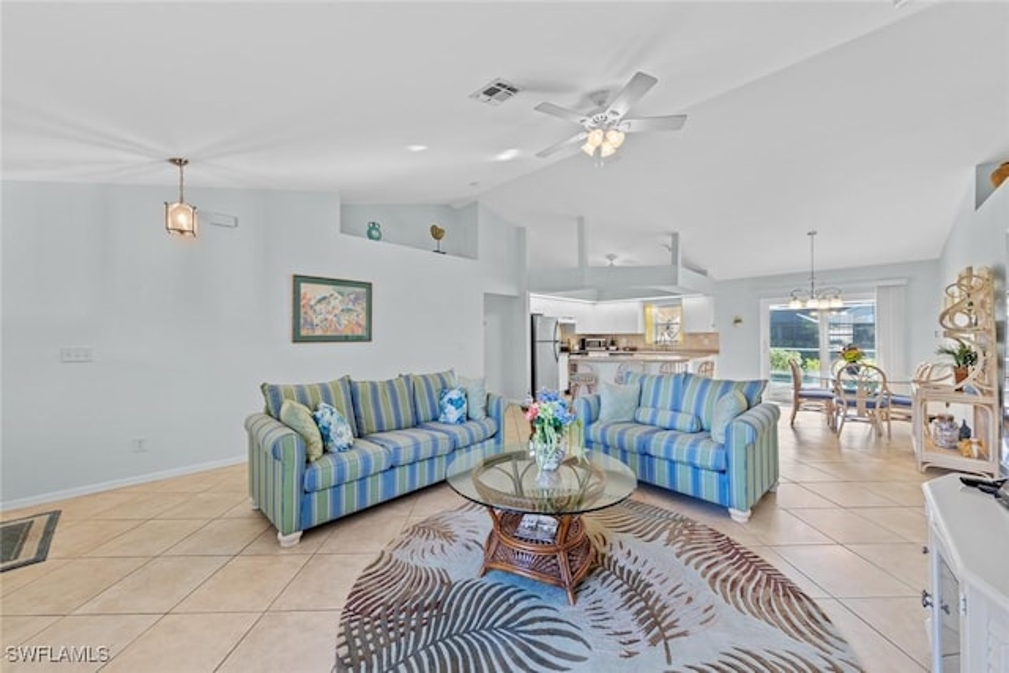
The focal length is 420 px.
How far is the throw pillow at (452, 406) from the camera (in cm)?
382.8
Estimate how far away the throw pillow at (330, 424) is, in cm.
296.5
